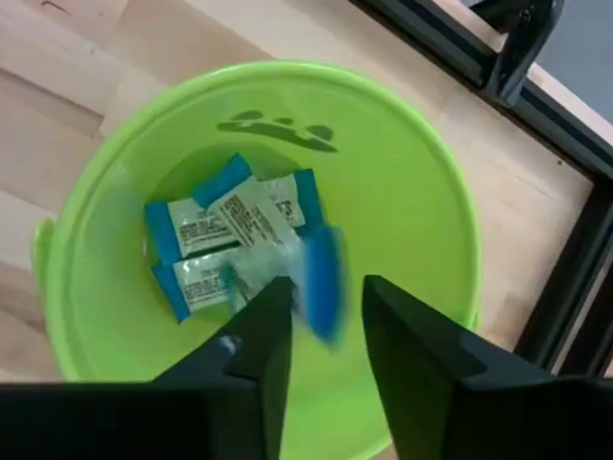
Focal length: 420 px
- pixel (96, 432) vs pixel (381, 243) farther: pixel (381, 243)
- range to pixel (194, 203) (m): 0.22
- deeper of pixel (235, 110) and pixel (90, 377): pixel (235, 110)
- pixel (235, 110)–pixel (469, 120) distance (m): 0.18
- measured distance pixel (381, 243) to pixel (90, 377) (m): 0.13
